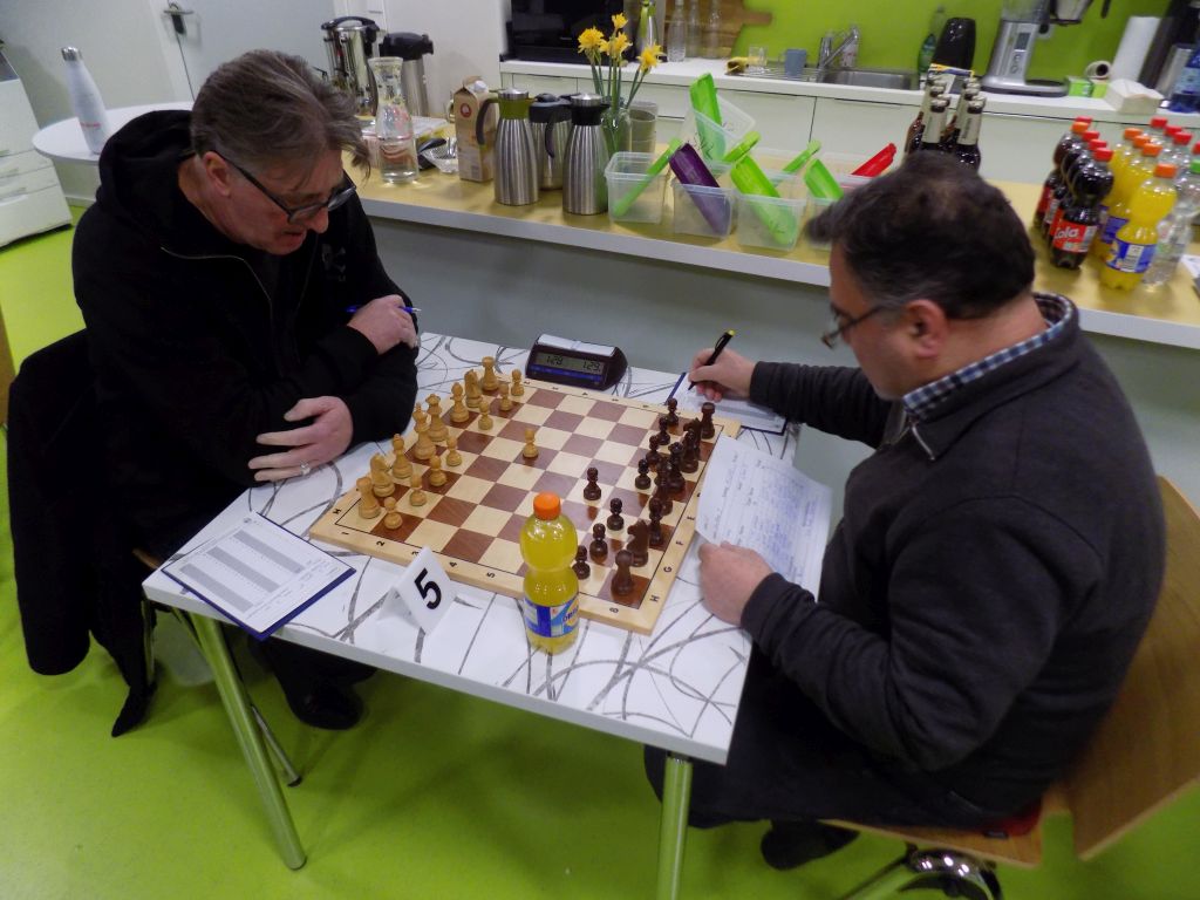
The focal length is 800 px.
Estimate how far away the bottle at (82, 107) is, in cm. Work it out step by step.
Opposite edges: (64, 47), (99, 154)
True size across the view ~ 30.7 cm
Size in pixels = sqrt((99 - 64)**2 + (154 - 47)**2) = 113 px
Distance = focal length * true size / size in pixels = 800 * 30.7 / 113 = 217.3 cm
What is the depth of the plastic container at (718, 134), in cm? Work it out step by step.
Opposite edges: (686, 110), (736, 147)
True size across the view ~ 16.8 cm
Size in pixels = sqrt((736 - 686)**2 + (147 - 110)**2) = 62 px
Distance = focal length * true size / size in pixels = 800 * 16.8 / 62 = 216.8 cm
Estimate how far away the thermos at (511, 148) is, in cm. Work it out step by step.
Opposite edges: (502, 90), (513, 206)
True size across the view ~ 27.5 cm
Size in pixels = sqrt((513 - 502)**2 + (206 - 90)**2) = 117 px
Distance = focal length * true size / size in pixels = 800 * 27.5 / 117 = 188.0 cm
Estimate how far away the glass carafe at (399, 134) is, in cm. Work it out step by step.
Opposite edges: (391, 97), (399, 183)
True size across the view ~ 21.8 cm
Size in pixels = sqrt((399 - 391)**2 + (183 - 97)**2) = 86 px
Distance = focal length * true size / size in pixels = 800 * 21.8 / 86 = 202.8 cm
